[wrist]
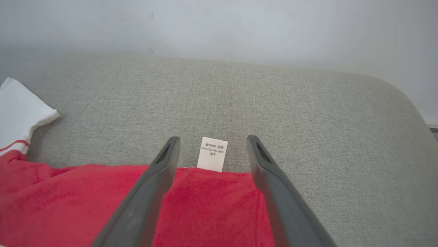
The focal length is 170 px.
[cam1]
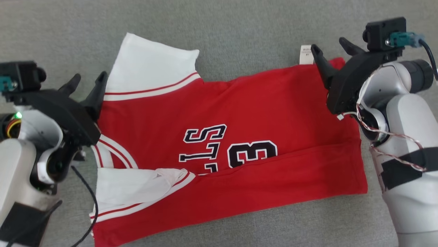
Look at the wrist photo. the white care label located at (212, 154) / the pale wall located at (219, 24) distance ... 0.313 metres.
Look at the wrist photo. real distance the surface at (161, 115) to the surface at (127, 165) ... 0.073 metres.
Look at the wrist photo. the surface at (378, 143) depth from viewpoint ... 0.209 metres.
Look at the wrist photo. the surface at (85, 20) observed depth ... 0.358 metres.
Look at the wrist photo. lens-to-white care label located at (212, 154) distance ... 0.165 metres.
